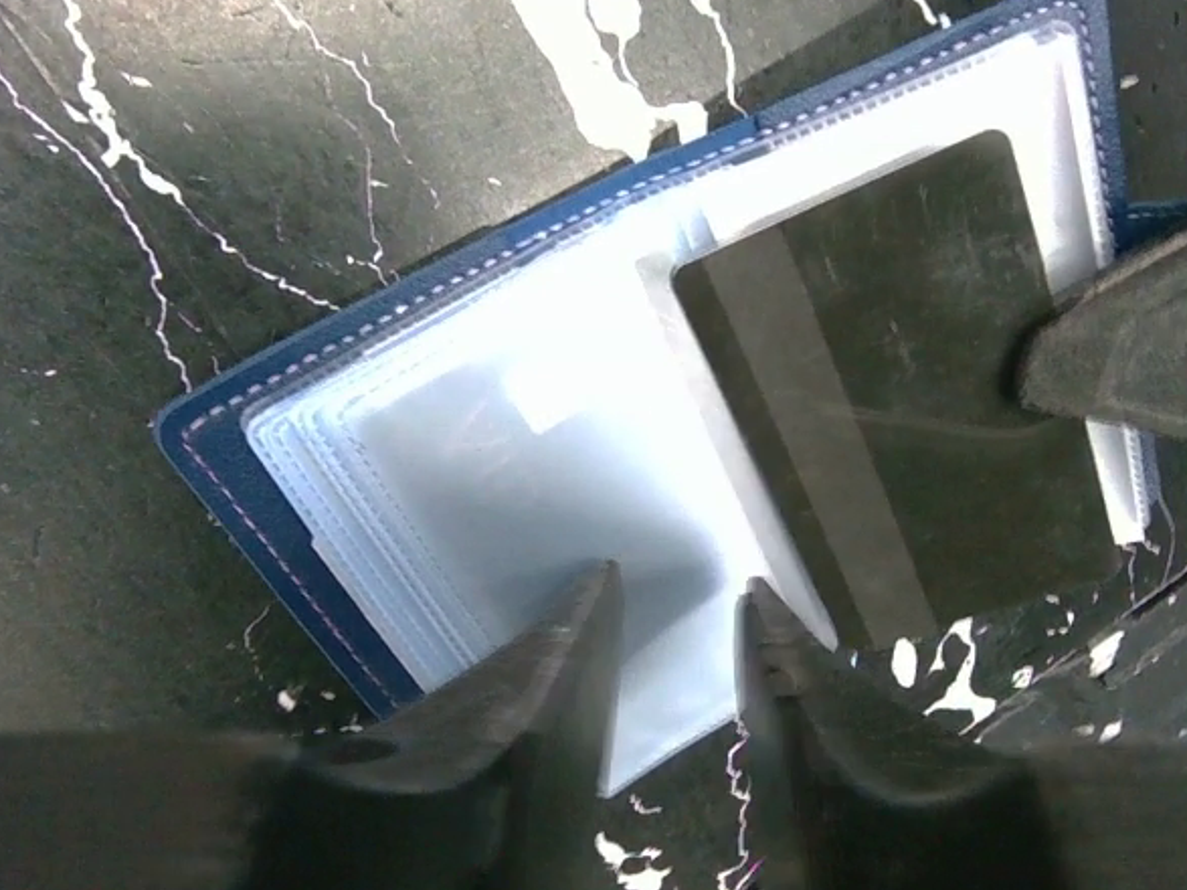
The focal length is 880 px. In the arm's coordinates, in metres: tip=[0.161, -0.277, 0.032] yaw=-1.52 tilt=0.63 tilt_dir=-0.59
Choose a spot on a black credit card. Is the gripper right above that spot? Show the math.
Black credit card: at (884, 395)
Going straight down, the gripper lands at: (653, 568)
Gap right in the image: about 0.036 m
Gap up in the image: about 0.032 m
Image right, in the arm's axes = (cos(yaw), sin(yaw)) = (cos(-1.52), sin(-1.52)) = (0.051, -0.999)
Image up, in the arm's axes = (-sin(yaw), cos(yaw)) = (0.999, 0.051)
Move = gap right * image right + gap up * image up = 0.036 * (0.051, -0.999) + 0.032 * (0.999, 0.051) = (0.034, -0.034) m
Goal = tip + move = (0.161, -0.277) + (0.034, -0.034) = (0.195, -0.311) m
Length of the move = sqrt(0.034^2 + (-0.034)^2) = 0.048 m
Lined up (within 0.02 m)? 0.048 >= 0.02, so no
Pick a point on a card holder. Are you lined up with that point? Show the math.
Card holder: at (449, 476)
Going straight down, the gripper lands at: (653, 568)
Gap right in the image: about -0.033 m
Gap up in the image: about 0.023 m
Image right, in the arm's axes = (cos(yaw), sin(yaw)) = (cos(-1.52), sin(-1.52)) = (0.051, -0.999)
Image up, in the arm's axes = (-sin(yaw), cos(yaw)) = (0.999, 0.051)
Move = gap right * image right + gap up * image up = -0.033 * (0.051, -0.999) + 0.023 * (0.999, 0.051) = (0.021, 0.034) m
Goal = tip + move = (0.161, -0.277) + (0.021, 0.034) = (0.182, -0.243) m
Length of the move = sqrt(0.021^2 + 0.034^2) = 0.040 m
Lined up (within 0.02 m)? 0.040 >= 0.02, so no
